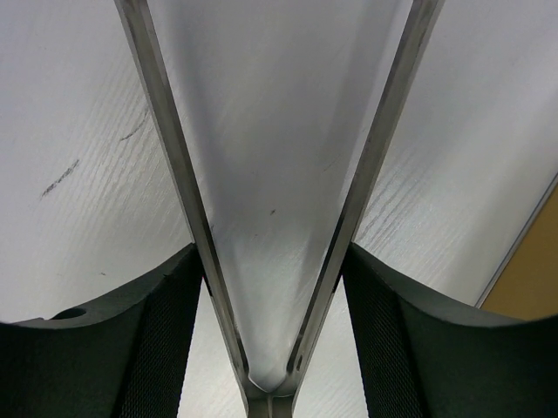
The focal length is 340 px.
Measured from the camera, the spot at (358,279) is 12.4 cm away.
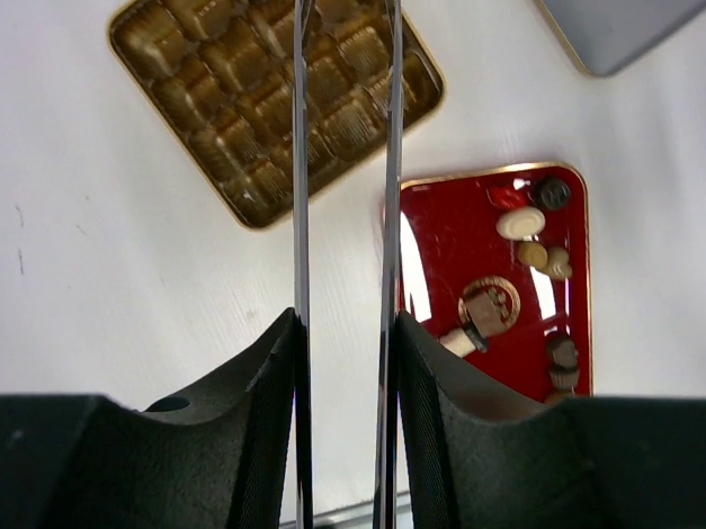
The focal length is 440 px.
Measured from the camera, the spot at (34,96) is 36.4 cm away.
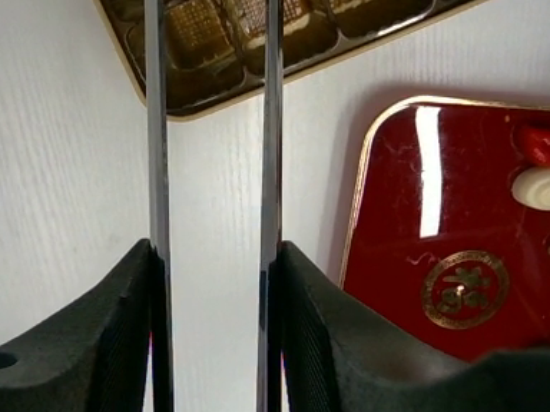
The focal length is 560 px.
Measured from the camera, the spot at (340,139) is 30.9 cm away.
